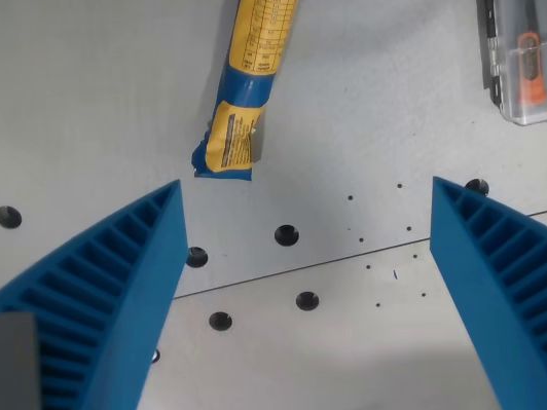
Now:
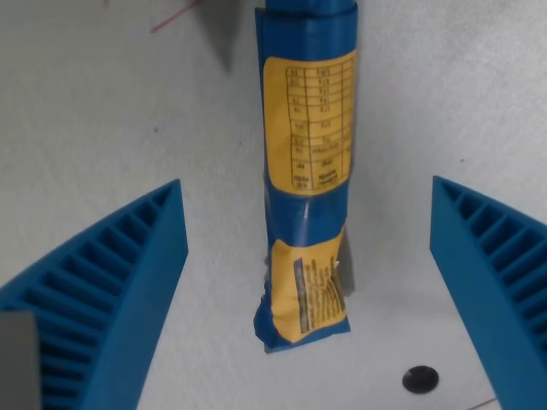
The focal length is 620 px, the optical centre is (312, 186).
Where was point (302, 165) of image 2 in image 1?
[251, 54]
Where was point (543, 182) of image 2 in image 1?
[390, 117]
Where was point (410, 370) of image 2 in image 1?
[281, 228]
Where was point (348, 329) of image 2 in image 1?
[249, 179]
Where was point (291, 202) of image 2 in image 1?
[238, 76]
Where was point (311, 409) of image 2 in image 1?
[209, 239]
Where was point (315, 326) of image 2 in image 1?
[230, 165]
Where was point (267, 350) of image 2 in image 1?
[196, 175]
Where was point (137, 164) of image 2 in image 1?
[144, 33]
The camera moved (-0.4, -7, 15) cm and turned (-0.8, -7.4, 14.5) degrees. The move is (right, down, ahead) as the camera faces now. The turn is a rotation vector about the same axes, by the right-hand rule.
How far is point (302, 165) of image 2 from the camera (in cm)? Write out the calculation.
Match in image 1: (251, 54)
Lens distortion: small
Corrected for the turn = (251, 54) rotated by (0.8, 7.4, -14.5) degrees = (298, 55)
Parallax in y = 55 − 165 = -110 px
Pixels from centre = 55 − 186 = -131 px
Depth = (focal length × move down − pixels from centre × move ahead) / parallax = (620 × (-7) − (-131) × 15) / (-110) = (-4340 − (-1965)) / (-110) = -2375 / (-110) = 21.6 cm
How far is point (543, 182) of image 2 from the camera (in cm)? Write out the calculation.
Match in image 1: (390, 117)
Lens distortion: small
Corrected for the turn = (390, 117) rotated by (0.8, 7.4, -14.5) degrees = (451, 79)
Parallax in y = 79 − 182 = -103 px
Pixels from centre = 79 − 186 = -107 px
Depth = (focal length × move down − pixels from centre × move ahead) / parallax = (620 × (-7) − (-107) × 15) / (-103) = (-4340 − (-1605)) / (-103) = -2735 / (-103) = 26.6 cm
